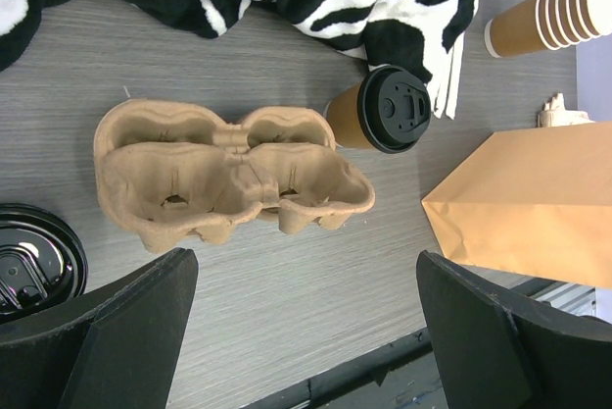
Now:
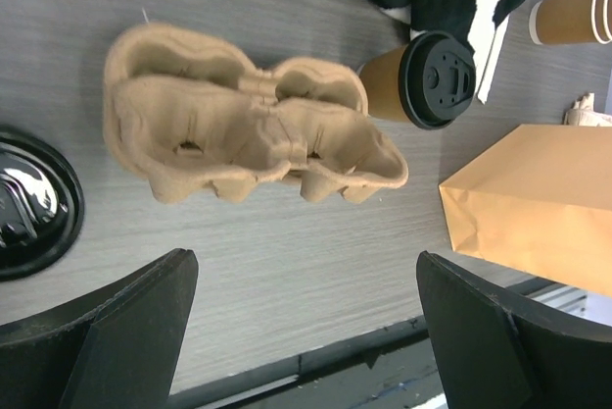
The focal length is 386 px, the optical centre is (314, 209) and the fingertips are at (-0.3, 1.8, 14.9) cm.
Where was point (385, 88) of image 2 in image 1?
[349, 121]
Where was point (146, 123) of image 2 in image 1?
[132, 186]
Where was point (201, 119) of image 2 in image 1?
[182, 174]
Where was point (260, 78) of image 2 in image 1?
[232, 131]
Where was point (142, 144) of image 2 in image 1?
[129, 205]
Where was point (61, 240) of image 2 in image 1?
[69, 297]
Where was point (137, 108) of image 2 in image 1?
[123, 174]
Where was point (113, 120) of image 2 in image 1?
[104, 186]
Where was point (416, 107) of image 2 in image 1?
[378, 135]
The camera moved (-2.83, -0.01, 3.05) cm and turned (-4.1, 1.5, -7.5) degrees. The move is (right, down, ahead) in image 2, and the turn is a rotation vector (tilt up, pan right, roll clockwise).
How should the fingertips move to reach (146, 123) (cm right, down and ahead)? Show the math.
Match in image 1: (132, 186)
Lens distortion: small
Without the rotation = (132, 186) rotated by (4.1, -1.5, 7.5) degrees = (124, 133)
Disparity in x = 124 - 146 = -22 px
Pixels from centre = 124 - 314 = -190 px
Depth = (focal length · move right - pixels from centre · move ahead) / disparity = (386 · (-2.83) - (-190) · 3.05) / (-22) = (-1092.38 - (-579.5)) / (-22) = -512.88 / (-22) = 23.3 cm
Right of the camera = (x - centre x) · depth / focal length = (146 - 314) · 23.3 / 386 = -10.1 cm
Down from the camera = (y - centre y) · depth / focal length = (123 - 209) · 23.3 / 386 = -5.2 cm
Offset = (right, down, depth) - fingertips = (-10.1, -5.2, 23.3) - (-0.3, 1.8, 14.9) = (-9.8, -7.0, 8.4) cm
Between the fingers? no
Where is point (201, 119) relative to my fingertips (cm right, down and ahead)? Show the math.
Match in image 1: (182, 174)
Lens distortion: small
Without the rotation = (182, 174) rotated by (4.1, -1.5, 7.5) degrees = (177, 128)
Disparity in x = 177 - 201 = -24 px
Pixels from centre = 177 - 314 = -137 px
Depth = (focal length · move right - pixels from centre · move ahead) / disparity = (386 · (-2.83) - (-137) · 3.05) / (-24) = (-1092.38 - (-417.85)) / (-24) = -674.53 / (-24) = 28.1 cm
Right of the camera = (x - centre x) · depth / focal length = (201 - 314) · 28.1 / 386 = -8.2 cm
Down from the camera = (y - centre y) · depth / focal length = (119 - 209) · 28.1 / 386 = -6.6 cm
Offset = (right, down, depth) - fingertips = (-8.2, -6.6, 28.1) - (-0.3, 1.8, 14.9) = (-7.9, -8.4, 13.2) cm
Between the fingers? no
